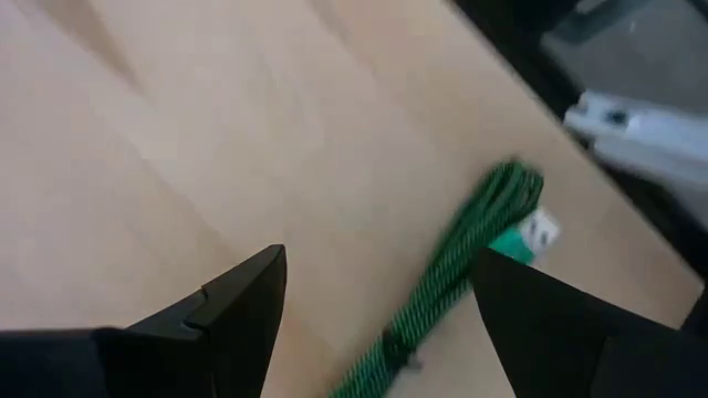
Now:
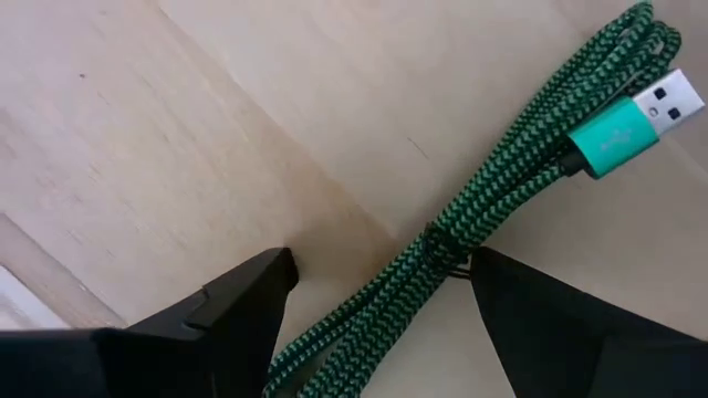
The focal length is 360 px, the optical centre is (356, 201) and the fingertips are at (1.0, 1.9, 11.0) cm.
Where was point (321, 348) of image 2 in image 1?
out of view
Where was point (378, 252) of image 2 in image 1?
[326, 371]
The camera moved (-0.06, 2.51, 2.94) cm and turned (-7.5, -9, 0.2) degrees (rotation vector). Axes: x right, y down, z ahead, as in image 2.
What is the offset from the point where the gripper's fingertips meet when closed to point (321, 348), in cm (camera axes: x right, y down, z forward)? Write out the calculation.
In image 1: out of view, so can't triangulate
Depth ≈ 10.4 cm
Right of the camera = (x - centre x) · depth / focal length = (321 - 356) · 10.4 / 360 = -1.0 cm
Down from the camera = (y - centre y) · depth / focal length = (348 - 201) · 10.4 / 360 = 4.2 cm
Offset = (right, down, depth) - fingertips = (-1.0, 4.2, 10.4) - (1.0, 1.9, 11.0) = (-2.0, 2.3, -0.6) cm
Would closing now pinch that exact spot? no
